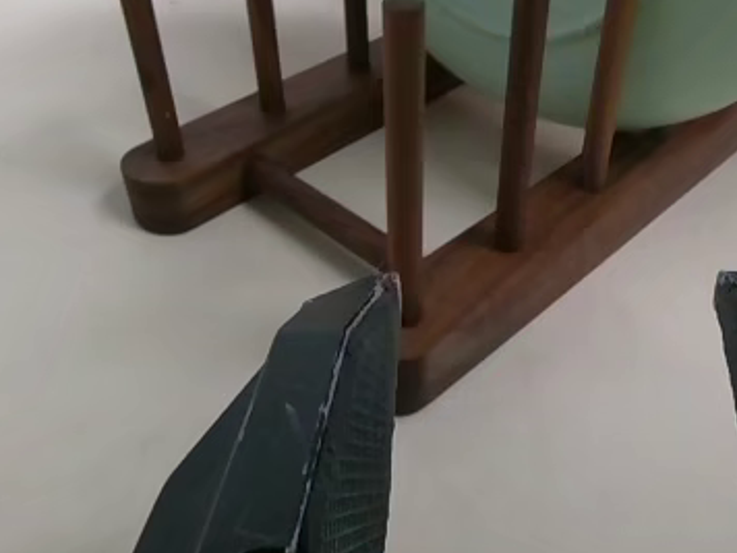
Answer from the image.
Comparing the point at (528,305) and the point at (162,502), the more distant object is the point at (528,305).
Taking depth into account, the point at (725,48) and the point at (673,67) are 1.4 cm apart.
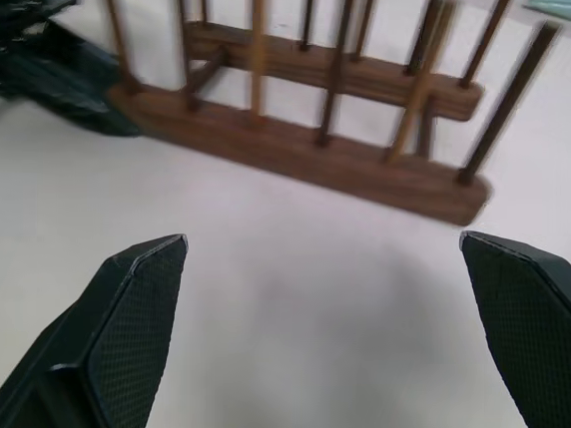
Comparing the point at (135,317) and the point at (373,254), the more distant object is the point at (373,254).
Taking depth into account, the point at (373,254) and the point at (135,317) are 12.5 cm apart.
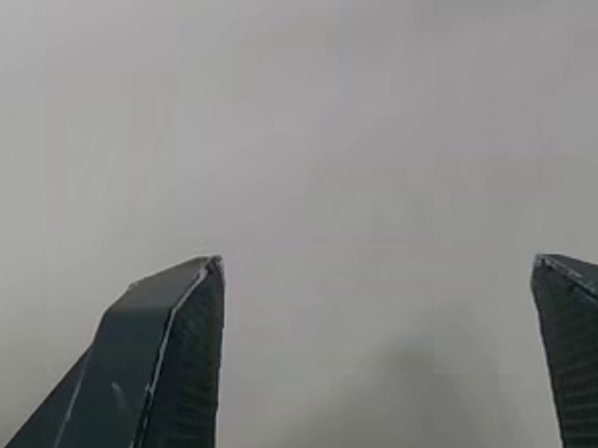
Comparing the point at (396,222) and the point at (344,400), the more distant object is the point at (396,222).
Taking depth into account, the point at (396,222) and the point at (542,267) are 4.9 cm apart.
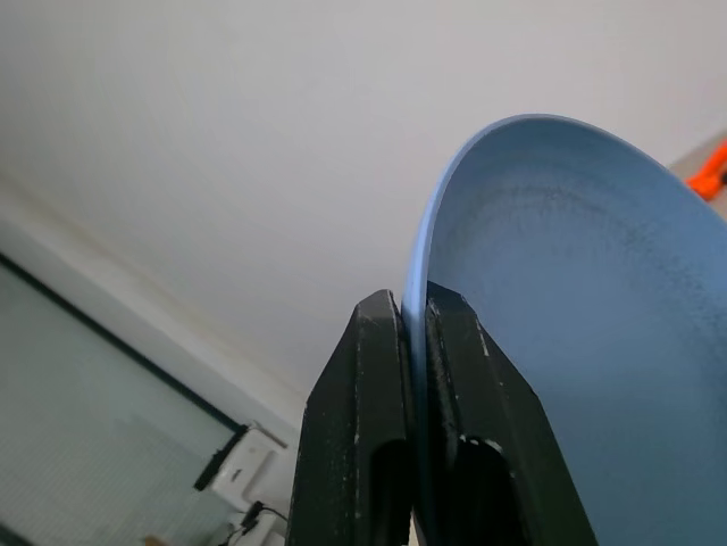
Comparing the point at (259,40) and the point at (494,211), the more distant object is the point at (259,40).
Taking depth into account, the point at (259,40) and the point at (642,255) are 83.4 cm apart.
